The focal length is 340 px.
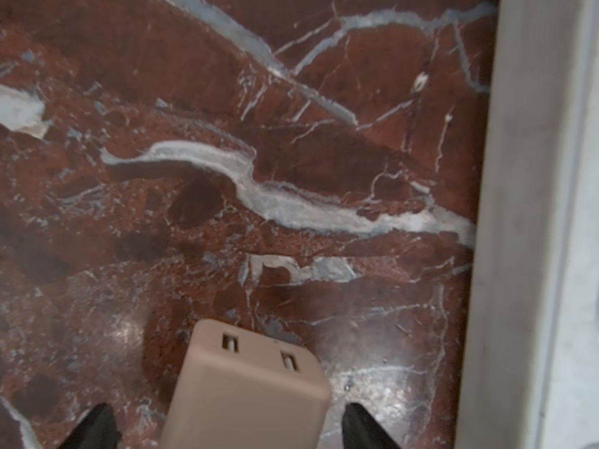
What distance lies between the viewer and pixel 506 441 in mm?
102

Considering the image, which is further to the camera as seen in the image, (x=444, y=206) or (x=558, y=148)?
(x=444, y=206)

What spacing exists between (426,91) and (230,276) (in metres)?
0.078

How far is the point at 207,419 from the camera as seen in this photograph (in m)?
0.088

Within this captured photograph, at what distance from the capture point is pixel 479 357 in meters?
0.113

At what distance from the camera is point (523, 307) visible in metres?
0.098

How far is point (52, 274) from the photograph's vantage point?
9.6cm

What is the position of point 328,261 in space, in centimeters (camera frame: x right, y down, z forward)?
(0.8, 1.1, 11.3)

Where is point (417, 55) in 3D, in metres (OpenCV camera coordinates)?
(0.033, -0.046, 0.109)

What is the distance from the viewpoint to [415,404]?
124 mm

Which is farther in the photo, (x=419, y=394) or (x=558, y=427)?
(x=419, y=394)

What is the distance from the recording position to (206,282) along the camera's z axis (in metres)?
0.106

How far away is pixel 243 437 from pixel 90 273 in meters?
0.065

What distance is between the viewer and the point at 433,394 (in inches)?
4.91

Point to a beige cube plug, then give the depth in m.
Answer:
(245, 433), 0.091 m

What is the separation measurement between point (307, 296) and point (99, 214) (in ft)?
0.231
